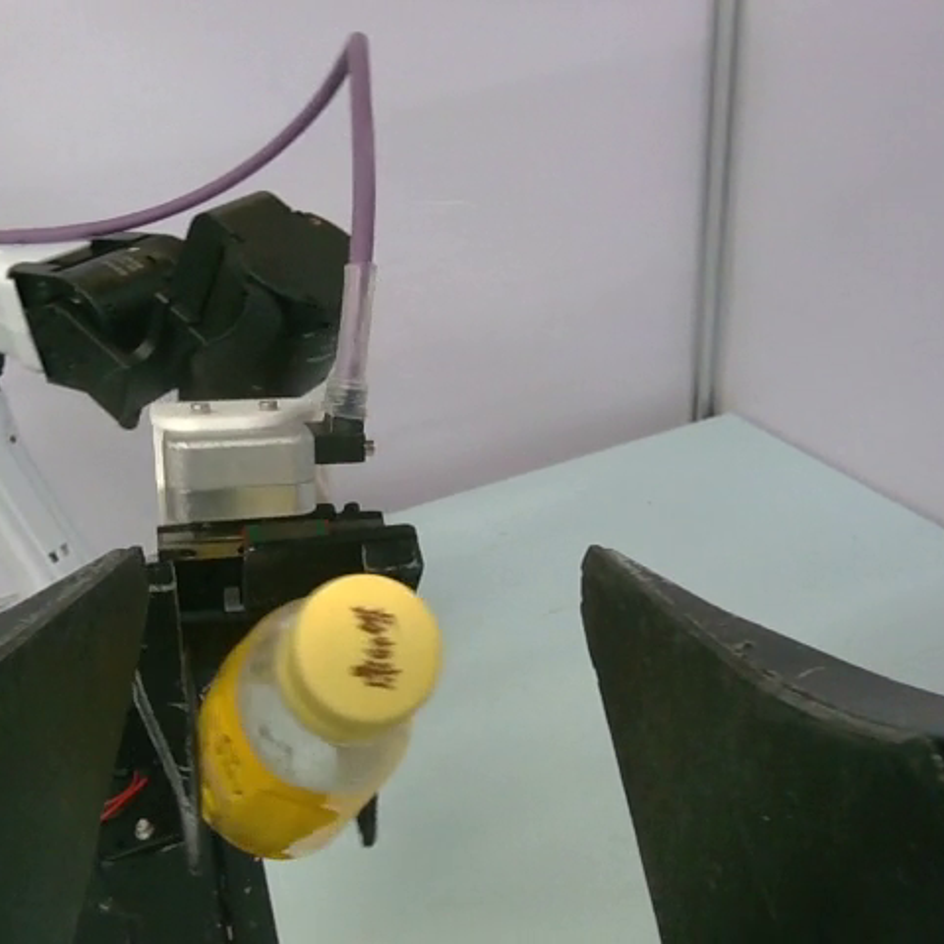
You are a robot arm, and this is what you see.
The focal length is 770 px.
If you had to point to where the bottle at (313, 699) isn't, would you point right or left of centre? Format: JSON
Answer: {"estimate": "right"}
Starting from the middle of the photo, should the arm slide right or left to avoid the bottle at (313, 699)? Format: JSON
Answer: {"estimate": "right"}
